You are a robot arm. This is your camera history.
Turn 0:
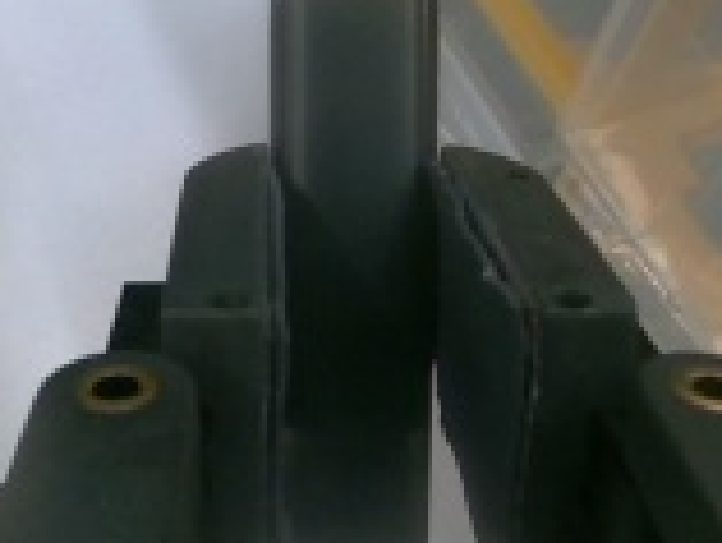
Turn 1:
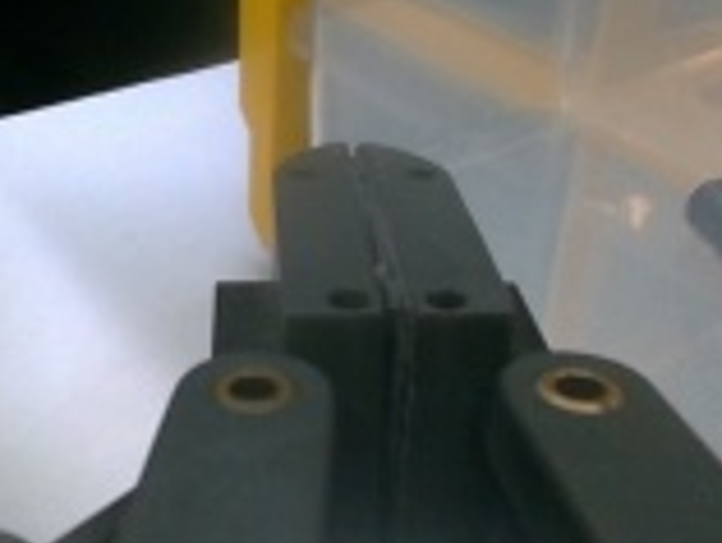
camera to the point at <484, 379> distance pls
~8.6 cm
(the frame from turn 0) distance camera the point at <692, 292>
~27.2 cm
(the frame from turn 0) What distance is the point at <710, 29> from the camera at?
~22.4 cm
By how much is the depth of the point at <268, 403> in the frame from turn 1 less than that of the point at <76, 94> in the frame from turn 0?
34.0 cm
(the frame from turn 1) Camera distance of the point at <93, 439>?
~29.5 cm
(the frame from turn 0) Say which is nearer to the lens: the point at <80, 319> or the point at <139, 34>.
the point at <80, 319>
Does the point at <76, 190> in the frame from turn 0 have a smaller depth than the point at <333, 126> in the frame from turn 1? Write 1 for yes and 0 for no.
0
